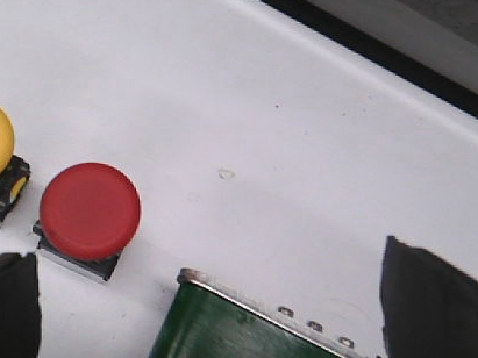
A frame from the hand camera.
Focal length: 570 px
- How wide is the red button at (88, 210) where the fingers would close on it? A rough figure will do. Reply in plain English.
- The estimated width of the red button at (88, 210) is 4 cm.
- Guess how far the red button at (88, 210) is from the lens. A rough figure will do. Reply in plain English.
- The z-distance from the camera to the red button at (88, 210) is 22 cm.
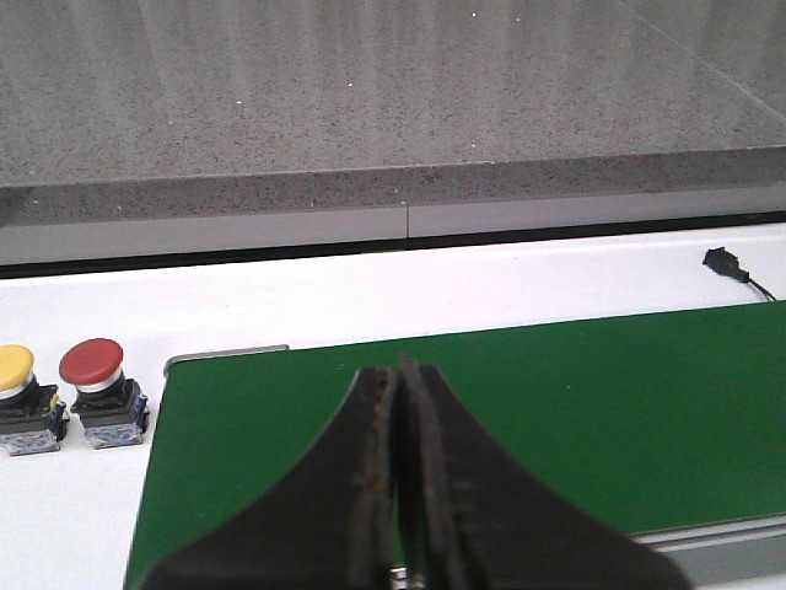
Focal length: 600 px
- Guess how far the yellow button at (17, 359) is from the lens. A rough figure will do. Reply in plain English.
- The z-distance from the camera to the yellow button at (17, 359) is 39 cm.
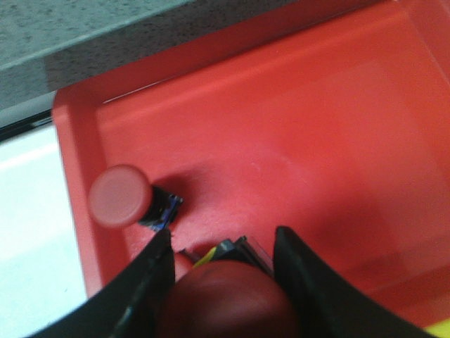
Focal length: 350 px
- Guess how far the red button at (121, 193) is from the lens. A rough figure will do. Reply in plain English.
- The z-distance from the camera to the red button at (121, 193) is 21 cm.
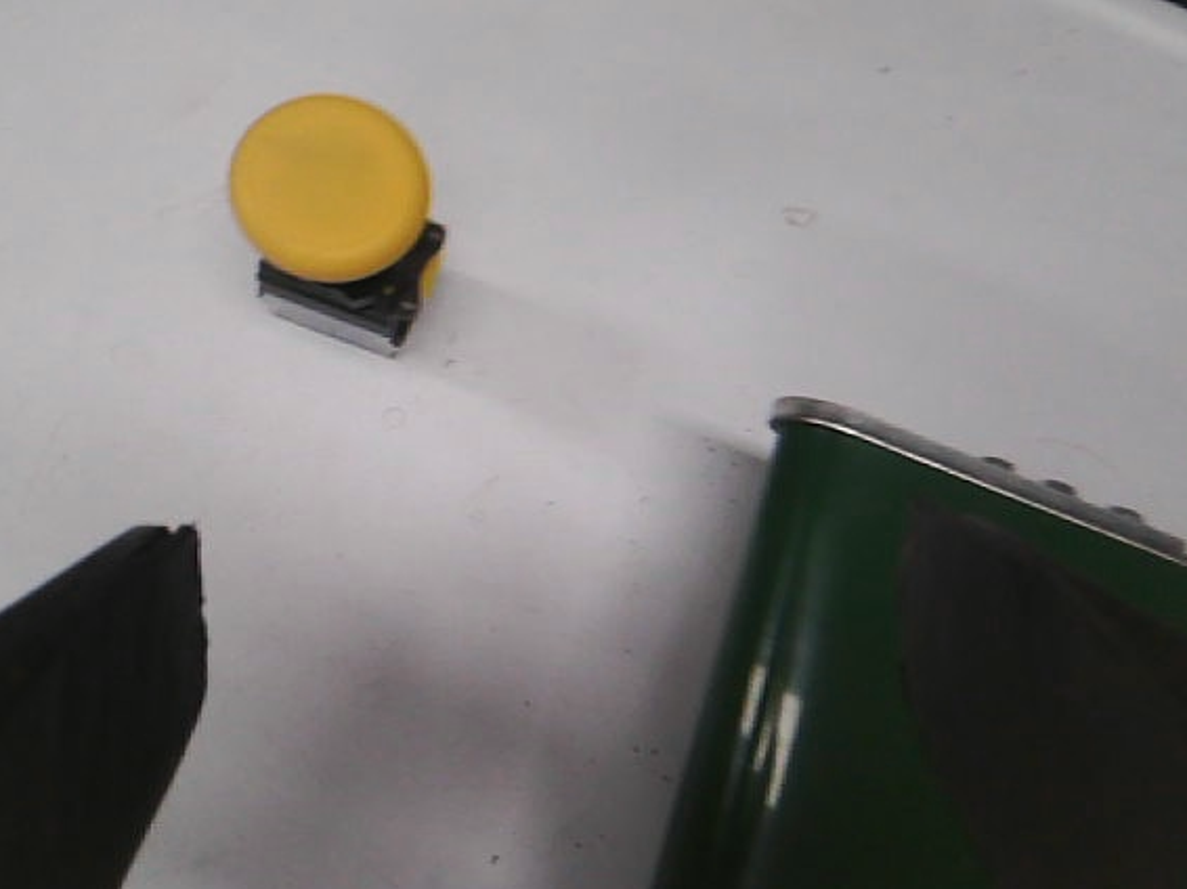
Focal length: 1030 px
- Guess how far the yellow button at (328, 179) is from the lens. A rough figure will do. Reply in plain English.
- The z-distance from the camera to the yellow button at (328, 179) is 20 cm.
